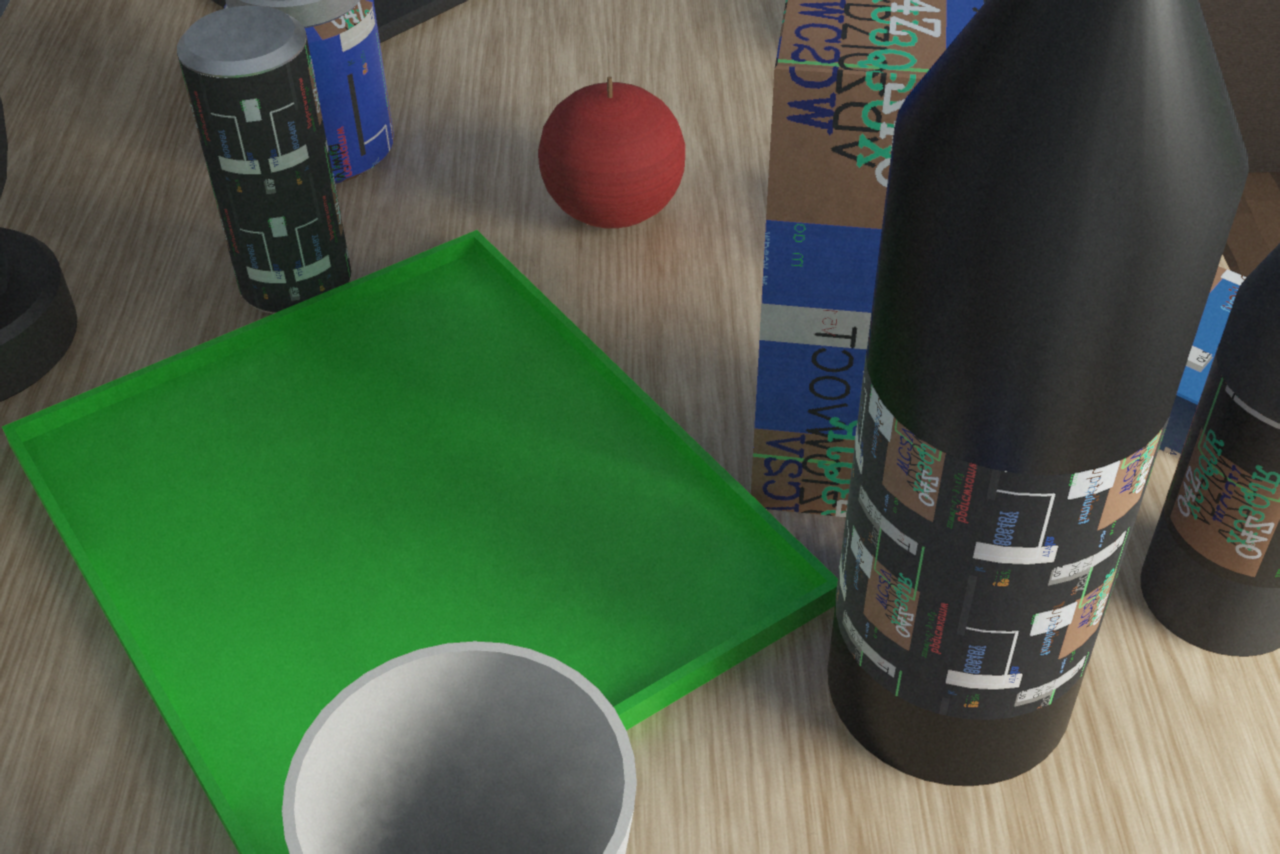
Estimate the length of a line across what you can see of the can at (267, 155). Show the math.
Actual size ≈ 5.2 cm
Edges: (208, 171), (326, 140)
Apparent size = sqrt((326 - 208)^2 + (171 - 140)^2) = 122 px
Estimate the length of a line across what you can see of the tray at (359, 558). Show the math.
Actual size ≈ 23.3 cm
Edges: (128, 655), (680, 426)
Apparent size = sqrt((680 - 128)^2 + (655 - 426)^2) = 598 px
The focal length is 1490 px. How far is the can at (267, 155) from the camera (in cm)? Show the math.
Depth = focal length * actual size / apparent size = 1490 * 5.2 / 122 = 63.5 cm
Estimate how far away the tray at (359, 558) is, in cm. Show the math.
Depth = focal length * actual size / apparent size = 1490 * 23.3 / 598 = 58.1 cm
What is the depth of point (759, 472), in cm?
58.9
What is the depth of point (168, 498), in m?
0.61
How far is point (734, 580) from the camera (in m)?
0.57
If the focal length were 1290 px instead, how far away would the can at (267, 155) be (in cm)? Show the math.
Depth = focal length * actual size / apparent size = 1290 * 5.2 / 122 = 55.0 cm
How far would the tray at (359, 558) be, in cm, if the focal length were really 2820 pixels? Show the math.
Depth = focal length * actual size / apparent size = 2820 * 23.3 / 598 = 109.9 cm
